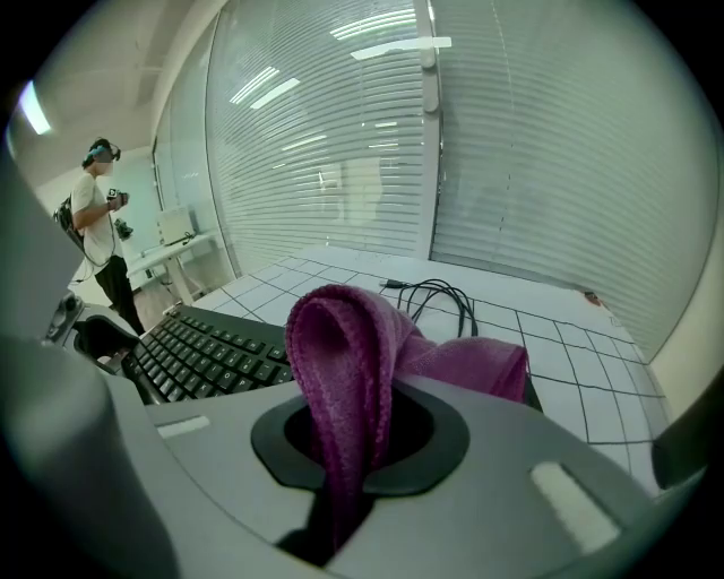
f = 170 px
Question: Depth to the point at (265,213), please.
Answer: In camera coordinates, the point at (265,213) has a depth of 60.4 cm.

Question: please estimate depth for the point at (326,248)
Answer: The point at (326,248) sits 47.1 cm from the camera.

Question: Depth to the point at (438,189), please.
Answer: The camera is separated from the point at (438,189) by 32.4 cm.

Question: What's the front-to-back distance from the point at (319,336) to the point at (489,314), relative to the camera?
Answer: With the point at (319,336) set to zero depth, the point at (489,314) sits at 13.5 cm.

Question: Which object has the greater depth, the point at (307,331) or the point at (304,165)?
Answer: Of the pair the point at (307,331) and the point at (304,165), the one farther out is the point at (304,165).

Question: Using depth, how far is the point at (304,165) from the point at (326,248)?
Answer: The distance of the point at (304,165) from the point at (326,248) is about 26.8 cm.

